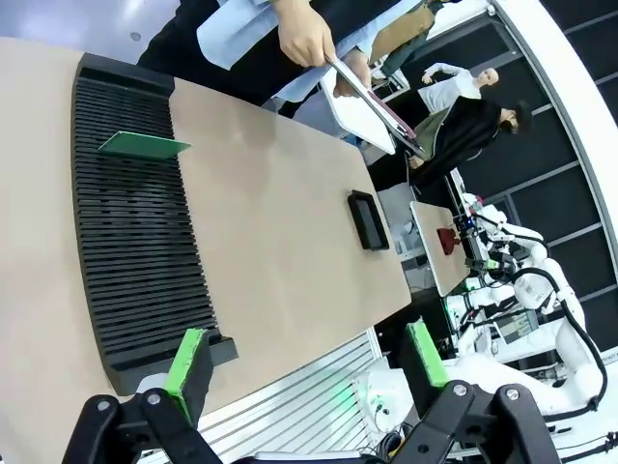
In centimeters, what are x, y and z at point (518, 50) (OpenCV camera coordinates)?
(277.7, -247.2, 359.2)

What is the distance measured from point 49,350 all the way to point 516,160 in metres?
4.829

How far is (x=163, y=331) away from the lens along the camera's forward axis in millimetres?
411

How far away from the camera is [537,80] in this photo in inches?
138.22

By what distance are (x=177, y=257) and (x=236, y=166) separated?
26.9 centimetres

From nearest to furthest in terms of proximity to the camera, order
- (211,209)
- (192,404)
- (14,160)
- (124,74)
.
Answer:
1. (192,404)
2. (14,160)
3. (124,74)
4. (211,209)

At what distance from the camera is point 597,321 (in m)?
3.363

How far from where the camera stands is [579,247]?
3515mm

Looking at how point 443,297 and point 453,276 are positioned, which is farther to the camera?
point 453,276

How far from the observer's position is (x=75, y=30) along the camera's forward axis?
4.282ft

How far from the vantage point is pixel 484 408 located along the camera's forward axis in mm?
91

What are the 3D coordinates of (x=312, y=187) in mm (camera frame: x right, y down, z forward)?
(9, -128, 890)

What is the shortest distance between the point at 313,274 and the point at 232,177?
273mm

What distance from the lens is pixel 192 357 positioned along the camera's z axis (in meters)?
0.119

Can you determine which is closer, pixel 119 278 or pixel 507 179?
pixel 119 278

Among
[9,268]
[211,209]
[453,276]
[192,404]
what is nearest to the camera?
[192,404]

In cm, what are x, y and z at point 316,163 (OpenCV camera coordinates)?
(2.1, -20.2, 95.4)

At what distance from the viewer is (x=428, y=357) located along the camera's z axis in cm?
11.6

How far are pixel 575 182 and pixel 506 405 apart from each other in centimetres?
479.0

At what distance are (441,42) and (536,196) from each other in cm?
251.5

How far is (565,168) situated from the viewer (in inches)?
138.91

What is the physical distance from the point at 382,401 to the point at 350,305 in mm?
397

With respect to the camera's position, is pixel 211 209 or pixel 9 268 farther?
pixel 211 209
